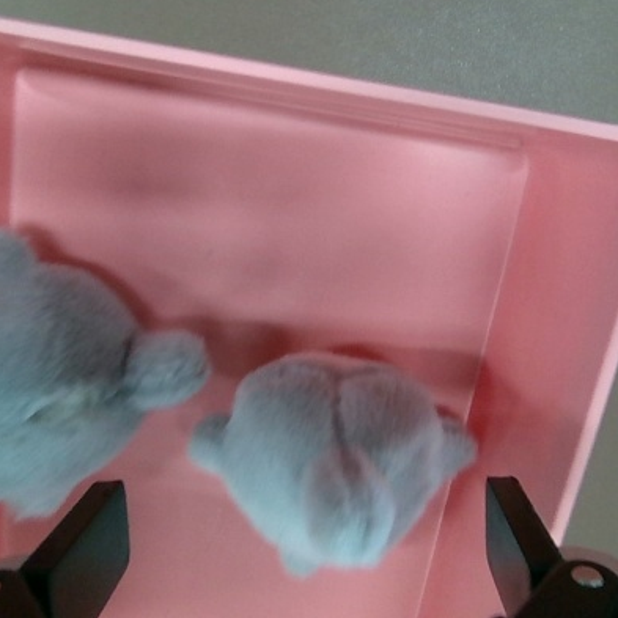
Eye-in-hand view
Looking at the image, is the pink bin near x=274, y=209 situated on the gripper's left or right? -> left
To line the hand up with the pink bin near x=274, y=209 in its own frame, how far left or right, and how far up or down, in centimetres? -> 1.9 centimetres left / 7.3 centimetres up
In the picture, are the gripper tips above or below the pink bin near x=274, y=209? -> below
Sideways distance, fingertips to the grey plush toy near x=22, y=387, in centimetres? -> 10.1 centimetres left
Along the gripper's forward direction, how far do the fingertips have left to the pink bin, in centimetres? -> 10.7 centimetres
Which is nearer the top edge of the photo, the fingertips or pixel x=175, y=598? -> the fingertips
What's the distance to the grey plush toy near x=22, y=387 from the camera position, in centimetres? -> 21.0 centimetres
